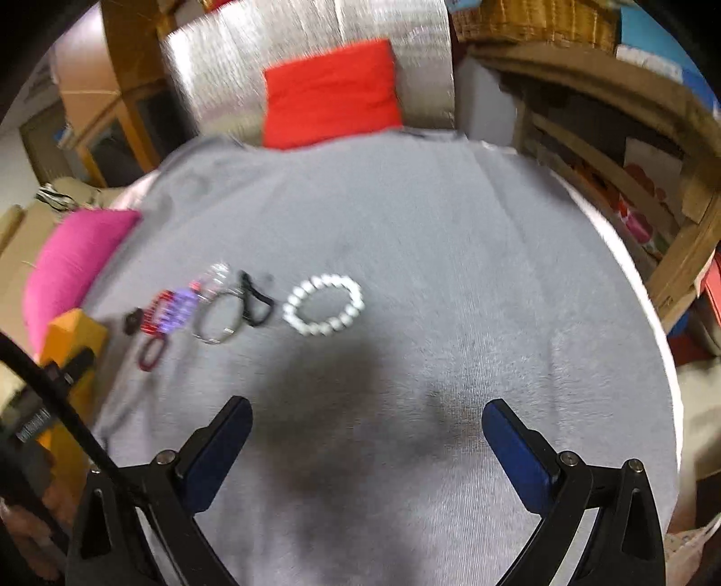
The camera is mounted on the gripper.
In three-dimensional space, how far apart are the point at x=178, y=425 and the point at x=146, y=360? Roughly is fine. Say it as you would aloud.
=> Eleven centimetres.
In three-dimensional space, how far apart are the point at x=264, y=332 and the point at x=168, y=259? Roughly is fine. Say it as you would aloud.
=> Twenty-eight centimetres.
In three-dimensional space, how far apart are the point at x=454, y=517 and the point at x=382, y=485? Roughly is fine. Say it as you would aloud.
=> Five centimetres.
